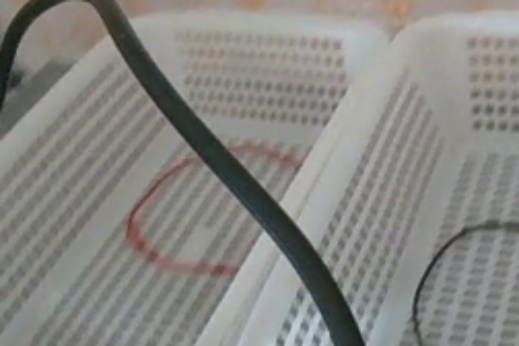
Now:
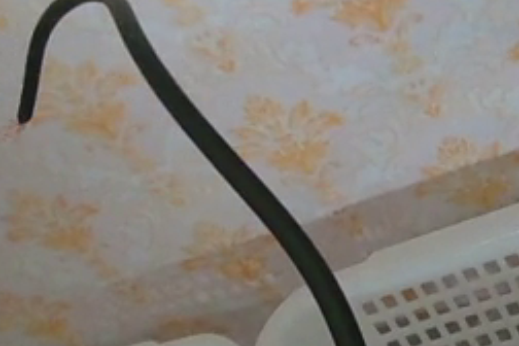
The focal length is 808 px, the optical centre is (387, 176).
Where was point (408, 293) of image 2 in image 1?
[498, 42]
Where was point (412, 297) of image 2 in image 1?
[499, 46]
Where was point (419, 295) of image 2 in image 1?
[504, 46]
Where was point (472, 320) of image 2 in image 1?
out of view
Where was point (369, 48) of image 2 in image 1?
out of view
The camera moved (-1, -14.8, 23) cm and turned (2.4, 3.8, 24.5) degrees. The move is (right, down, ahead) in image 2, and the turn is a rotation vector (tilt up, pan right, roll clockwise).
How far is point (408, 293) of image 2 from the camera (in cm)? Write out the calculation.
Match in image 1: (498, 42)
Lens distortion: small
Corrected for the turn = (498, 42) rotated by (-2.4, -3.8, -24.5) degrees = (387, 54)
Shift in y = 54 - 293 = -239 px
Pixels from centre = 54 - 176 = -122 px
Depth = (focal length * move down - pixels from centre * move ahead) / shift = (808 * (-14.8) - (-122) * 23) / (-239) = (-11958.4 - (-2806)) / (-239) = -9152.4 / (-239) = 38.3 cm
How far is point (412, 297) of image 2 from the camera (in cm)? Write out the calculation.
Match in image 1: (499, 46)
Lens distortion: small
Corrected for the turn = (499, 46) rotated by (-2.4, -3.8, -24.5) degrees = (390, 57)
Shift in y = 57 - 297 = -240 px
Pixels from centre = 57 - 176 = -119 px
Depth = (focal length * move down - pixels from centre * move ahead) / shift = (808 * (-14.8) - (-119) * 23) / (-240) = (-11958.4 - (-2737)) / (-240) = -9221.4 / (-240) = 38.4 cm
